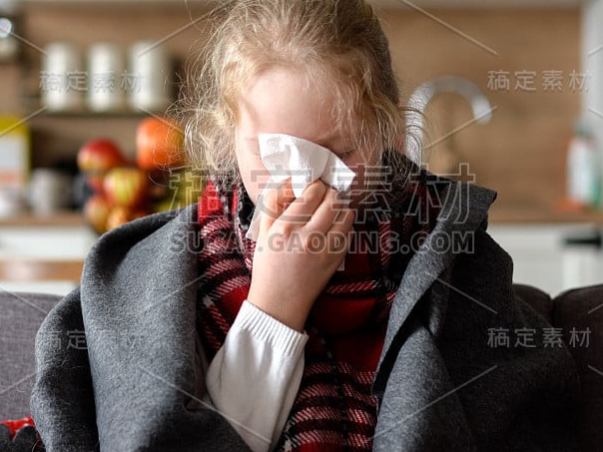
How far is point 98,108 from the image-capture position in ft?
10.4

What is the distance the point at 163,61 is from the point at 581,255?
5.44 ft

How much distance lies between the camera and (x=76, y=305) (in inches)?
36.3

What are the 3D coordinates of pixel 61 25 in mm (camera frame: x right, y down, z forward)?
(-911, -762, 3228)

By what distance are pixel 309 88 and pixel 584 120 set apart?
258 centimetres

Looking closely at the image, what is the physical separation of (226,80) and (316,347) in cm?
30

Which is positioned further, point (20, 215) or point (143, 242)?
point (20, 215)

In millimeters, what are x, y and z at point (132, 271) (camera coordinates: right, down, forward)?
(-184, 50, 927)

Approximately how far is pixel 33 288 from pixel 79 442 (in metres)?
1.32

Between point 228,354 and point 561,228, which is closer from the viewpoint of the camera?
point 228,354

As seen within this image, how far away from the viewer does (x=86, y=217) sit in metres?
1.55

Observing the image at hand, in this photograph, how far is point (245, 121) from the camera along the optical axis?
0.85 meters

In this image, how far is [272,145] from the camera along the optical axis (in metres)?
0.81

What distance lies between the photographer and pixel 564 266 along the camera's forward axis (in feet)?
9.25

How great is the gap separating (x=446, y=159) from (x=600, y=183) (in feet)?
1.81

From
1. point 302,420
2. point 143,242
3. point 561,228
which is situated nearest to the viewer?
point 302,420

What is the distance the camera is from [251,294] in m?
0.84

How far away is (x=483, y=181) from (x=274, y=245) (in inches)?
97.9

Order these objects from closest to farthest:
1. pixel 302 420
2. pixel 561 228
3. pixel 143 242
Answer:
pixel 302 420 → pixel 143 242 → pixel 561 228

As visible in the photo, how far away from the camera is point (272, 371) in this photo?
2.65ft

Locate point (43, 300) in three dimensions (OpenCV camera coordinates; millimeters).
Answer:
(-321, 93, 1067)

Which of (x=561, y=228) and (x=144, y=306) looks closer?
(x=144, y=306)

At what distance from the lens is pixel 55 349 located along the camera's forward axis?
2.81ft
